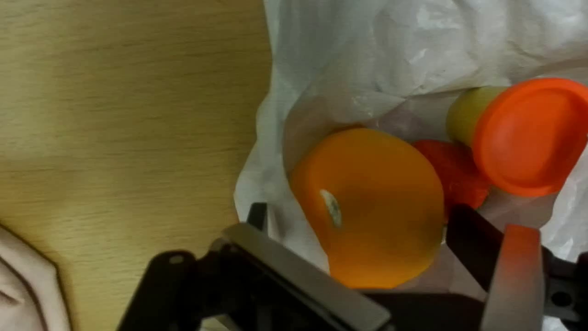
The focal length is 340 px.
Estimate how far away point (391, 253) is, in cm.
15.3
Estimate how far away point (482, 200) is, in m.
0.171
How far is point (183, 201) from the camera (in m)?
0.222
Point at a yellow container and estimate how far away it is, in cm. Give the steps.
Pixel: (530, 135)
Endpoints: (517, 83), (517, 194)
Size in pixels = 194 - 83 = 111 px
Actual size ≈ 4.8 cm
Depth = focal length * actual size / size in pixels = 340 * 4.8 / 111 = 14.7 cm
